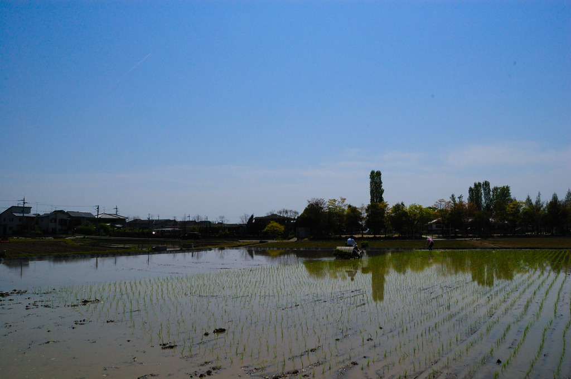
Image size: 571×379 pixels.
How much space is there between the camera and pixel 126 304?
12633 mm

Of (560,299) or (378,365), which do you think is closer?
(378,365)

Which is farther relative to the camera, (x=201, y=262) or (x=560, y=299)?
(x=201, y=262)

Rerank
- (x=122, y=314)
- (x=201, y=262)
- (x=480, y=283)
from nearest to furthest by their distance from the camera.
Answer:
(x=122, y=314) < (x=480, y=283) < (x=201, y=262)

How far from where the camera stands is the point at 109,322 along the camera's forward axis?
33.8 ft

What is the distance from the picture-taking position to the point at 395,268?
2170 cm

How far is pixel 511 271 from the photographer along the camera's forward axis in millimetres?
19344

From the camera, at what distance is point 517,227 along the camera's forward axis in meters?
74.9

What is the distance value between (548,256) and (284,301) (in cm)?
2416

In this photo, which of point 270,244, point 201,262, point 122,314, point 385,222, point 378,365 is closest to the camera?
point 378,365

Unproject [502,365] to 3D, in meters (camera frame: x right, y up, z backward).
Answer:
(3.76, -3.05, -6.93)

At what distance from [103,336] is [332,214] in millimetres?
55818

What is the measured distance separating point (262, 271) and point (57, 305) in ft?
36.9

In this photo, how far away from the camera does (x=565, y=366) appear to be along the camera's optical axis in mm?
6871

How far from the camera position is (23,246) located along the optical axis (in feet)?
126

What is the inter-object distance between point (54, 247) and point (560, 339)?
133 feet

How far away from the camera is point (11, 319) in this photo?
1061cm

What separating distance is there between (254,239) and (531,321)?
56.1 m

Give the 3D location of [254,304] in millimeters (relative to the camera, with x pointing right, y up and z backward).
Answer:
(-980, -3627, -12656)

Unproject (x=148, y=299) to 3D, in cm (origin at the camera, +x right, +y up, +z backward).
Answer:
(-467, -372, -1358)

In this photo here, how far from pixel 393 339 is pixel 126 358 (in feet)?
17.7

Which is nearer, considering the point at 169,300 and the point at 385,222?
the point at 169,300

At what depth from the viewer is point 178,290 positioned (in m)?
15.4
